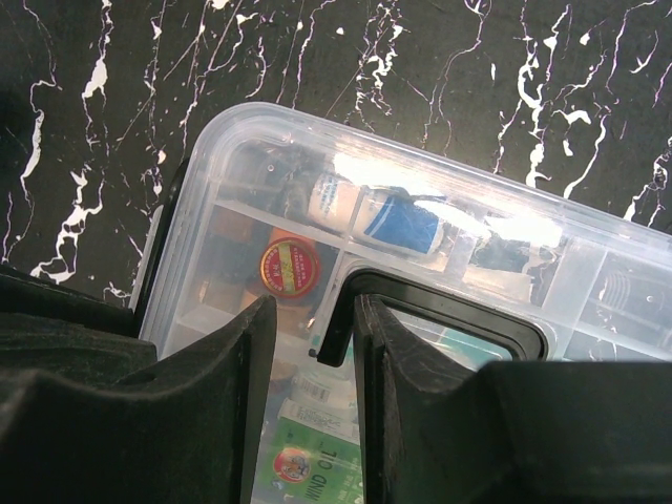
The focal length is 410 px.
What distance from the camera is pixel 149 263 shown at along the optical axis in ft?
0.509

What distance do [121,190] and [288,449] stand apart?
0.218 meters

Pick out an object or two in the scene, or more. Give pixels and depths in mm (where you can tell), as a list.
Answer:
- blue label (383, 215): 148 mm
- matching clear lid (264, 147)

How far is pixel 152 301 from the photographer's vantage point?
15.6 cm

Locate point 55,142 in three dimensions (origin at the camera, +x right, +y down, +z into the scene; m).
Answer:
(-0.198, -0.080, 0.287)

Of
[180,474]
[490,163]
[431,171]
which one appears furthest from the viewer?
[490,163]

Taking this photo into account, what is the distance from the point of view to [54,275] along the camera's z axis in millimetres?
297

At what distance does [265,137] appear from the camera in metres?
0.147

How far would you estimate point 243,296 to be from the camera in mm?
155

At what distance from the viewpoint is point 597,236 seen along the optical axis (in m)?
0.145

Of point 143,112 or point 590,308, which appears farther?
point 143,112

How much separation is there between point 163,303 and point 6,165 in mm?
231

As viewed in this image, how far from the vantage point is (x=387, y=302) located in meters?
0.149

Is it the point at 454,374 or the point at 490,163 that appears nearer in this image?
the point at 454,374

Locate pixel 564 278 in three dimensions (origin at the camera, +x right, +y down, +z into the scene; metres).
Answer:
(0.082, 0.008, 0.147)

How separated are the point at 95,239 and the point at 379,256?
23.6 cm

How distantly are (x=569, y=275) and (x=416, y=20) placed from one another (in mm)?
199

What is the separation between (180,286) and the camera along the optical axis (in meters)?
0.155
